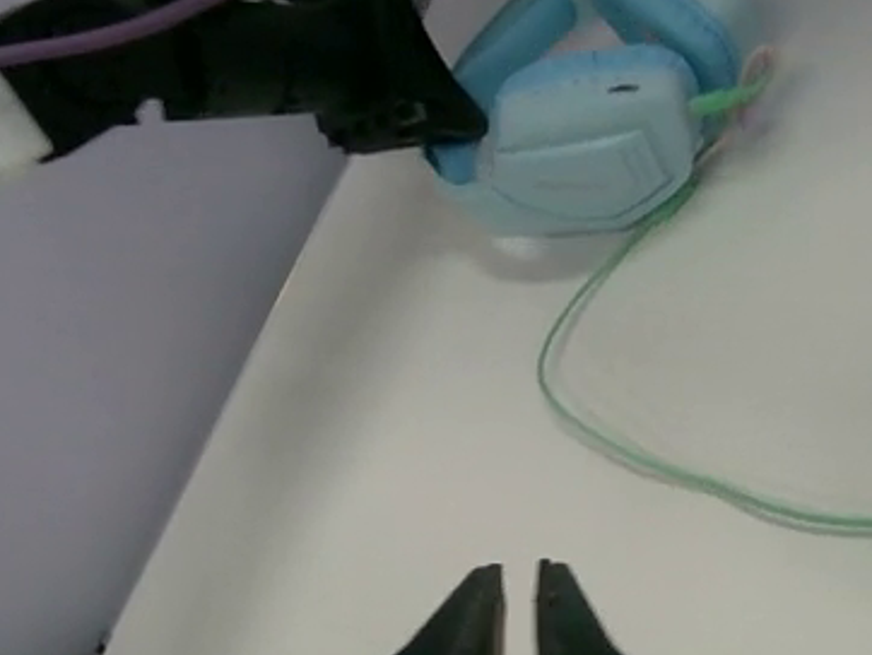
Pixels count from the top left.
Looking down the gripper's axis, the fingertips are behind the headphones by 0.366 metres.
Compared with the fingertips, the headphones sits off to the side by 0.031 metres right.
